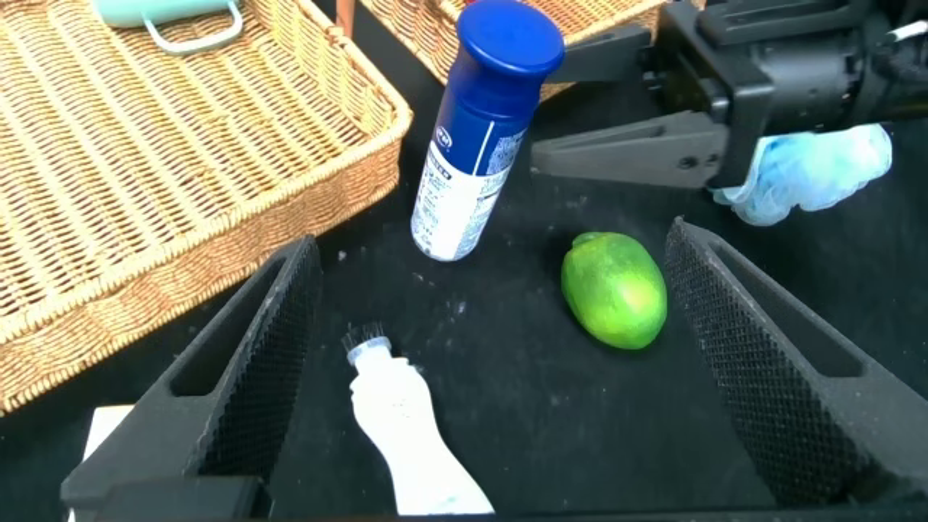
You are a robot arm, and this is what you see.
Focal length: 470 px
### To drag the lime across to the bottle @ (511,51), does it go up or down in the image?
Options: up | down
up

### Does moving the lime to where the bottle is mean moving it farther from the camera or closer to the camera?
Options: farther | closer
closer

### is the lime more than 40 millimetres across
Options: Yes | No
Yes

